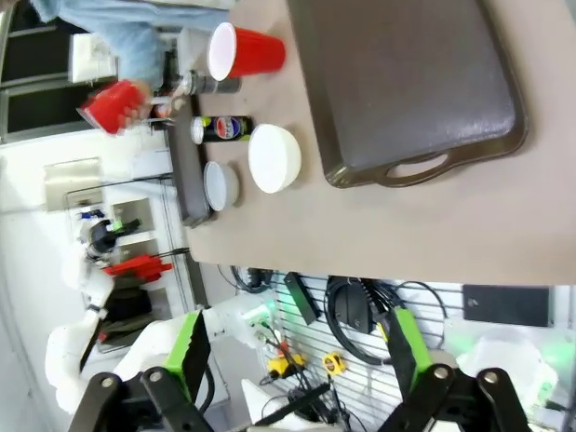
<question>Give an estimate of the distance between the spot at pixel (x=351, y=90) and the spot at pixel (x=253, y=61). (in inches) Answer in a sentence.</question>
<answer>It comes to 7.0 inches.</answer>
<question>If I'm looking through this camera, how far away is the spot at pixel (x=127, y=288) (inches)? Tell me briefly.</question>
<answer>Estimated at 136.6 inches.</answer>
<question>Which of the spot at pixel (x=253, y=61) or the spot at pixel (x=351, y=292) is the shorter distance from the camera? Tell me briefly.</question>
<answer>Should be the spot at pixel (x=253, y=61).</answer>
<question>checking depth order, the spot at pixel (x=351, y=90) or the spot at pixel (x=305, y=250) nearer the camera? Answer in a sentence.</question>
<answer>That would be the spot at pixel (x=351, y=90).</answer>
